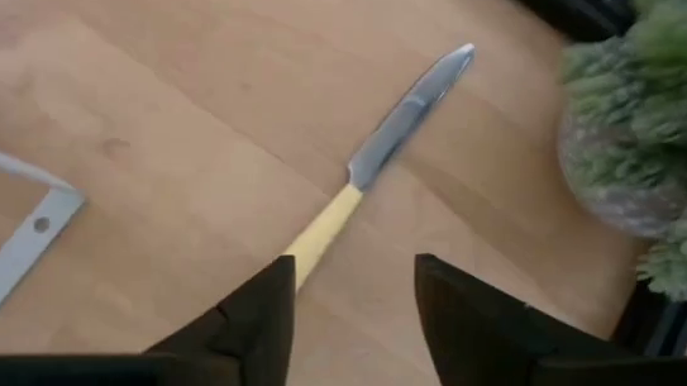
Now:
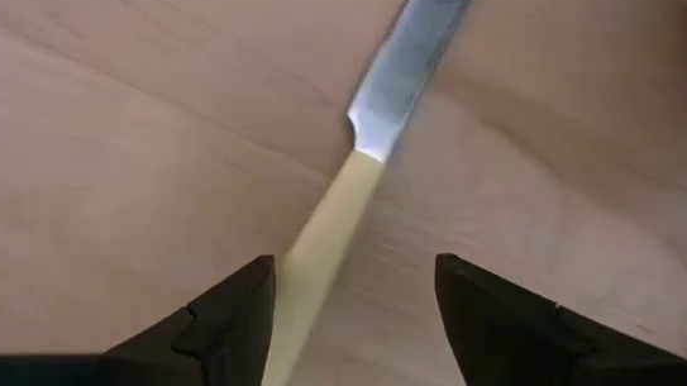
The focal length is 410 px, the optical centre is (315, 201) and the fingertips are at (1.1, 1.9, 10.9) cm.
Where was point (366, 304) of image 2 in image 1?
[343, 278]
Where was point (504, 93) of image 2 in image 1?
[439, 171]
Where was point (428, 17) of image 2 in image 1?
[404, 118]
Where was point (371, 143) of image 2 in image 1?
[357, 183]
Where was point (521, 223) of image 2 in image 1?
[447, 251]
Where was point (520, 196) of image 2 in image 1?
[446, 234]
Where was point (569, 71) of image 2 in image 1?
[478, 168]
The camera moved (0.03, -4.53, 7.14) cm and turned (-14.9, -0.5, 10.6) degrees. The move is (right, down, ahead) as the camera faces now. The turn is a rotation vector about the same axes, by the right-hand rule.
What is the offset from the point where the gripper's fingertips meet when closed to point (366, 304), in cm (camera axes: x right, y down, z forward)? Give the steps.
Match in image 1: (343, 278)
Lens distortion: small
With the camera's turn undone = (343, 278) rotated by (14.9, 0.5, -10.6) degrees = (350, 164)
Shift in y = 164 - 304 = -140 px
Pixels from centre = 164 - 201 = -37 px
Depth = (focal length * move down - pixels from centre * move ahead) / shift = (410 * (-4.53) - (-37) * 7.14) / (-140) = (-1857.3 - (-264.18)) / (-140) = -1593.12 / (-140) = 11.4 cm
Right of the camera = (x - centre x) * depth / focal length = (366 - 315) * 11.4 / 410 = 1.4 cm
Down from the camera = (y - centre y) * depth / focal length = (304 - 201) * 11.4 / 410 = 2.9 cm
Offset = (right, down, depth) - fingertips = (1.4, 2.9, 11.4) - (1.1, 1.9, 10.9) = (0.3, 1.0, 0.5) cm
Between the fingers? maybe
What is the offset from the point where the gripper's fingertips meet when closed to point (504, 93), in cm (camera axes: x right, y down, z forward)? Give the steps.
Match in image 1: (439, 171)
Lens distortion: small
With the camera's turn undone = (439, 171) rotated by (14.9, 0.5, -10.6) degrees = (432, 35)
Shift in x = 432 - 504 = -72 px
Pixels from centre = 432 - 315 = 117 px
Depth = (focal length * move right - pixels from centre * move ahead) / shift = (410 * 0.03 - 117 * 7.14) / (-72) = (12.3 - 835.38) / (-72) = -823.08 / (-72) = 11.4 cm
Right of the camera = (x - centre x) * depth / focal length = (504 - 315) * 11.4 / 410 = 5.3 cm
Down from the camera = (y - centre y) * depth / focal length = (93 - 201) * 11.4 / 410 = -3.0 cm
Offset = (right, down, depth) - fingertips = (5.3, -3.0, 11.4) - (1.1, 1.9, 10.9) = (4.2, -4.9, 0.5) cm
Between the fingers? no
